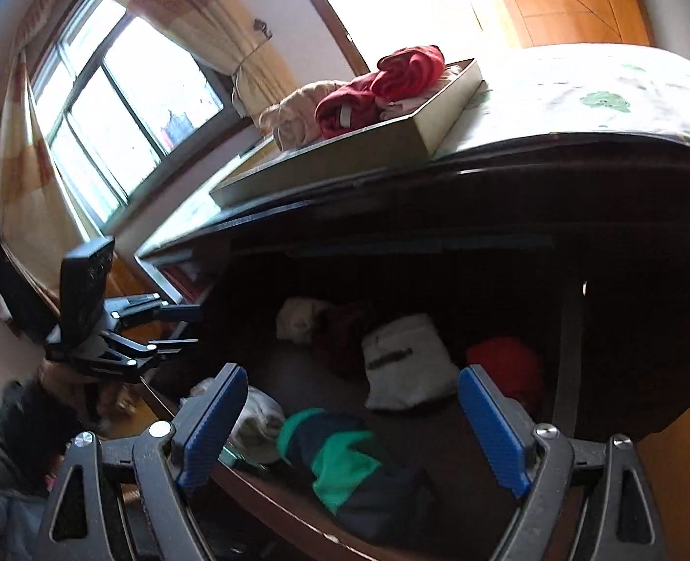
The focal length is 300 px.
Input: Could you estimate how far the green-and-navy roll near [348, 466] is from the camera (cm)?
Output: That's 15.7 cm.
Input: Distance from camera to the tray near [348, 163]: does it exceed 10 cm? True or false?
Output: true
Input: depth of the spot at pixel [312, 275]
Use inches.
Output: It's 17.0 in away.
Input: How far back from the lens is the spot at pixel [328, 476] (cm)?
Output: The depth is 15.5 cm.
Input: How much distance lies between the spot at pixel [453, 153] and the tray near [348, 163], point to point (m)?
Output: approx 0.082 m
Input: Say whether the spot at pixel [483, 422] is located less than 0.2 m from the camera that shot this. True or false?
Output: true
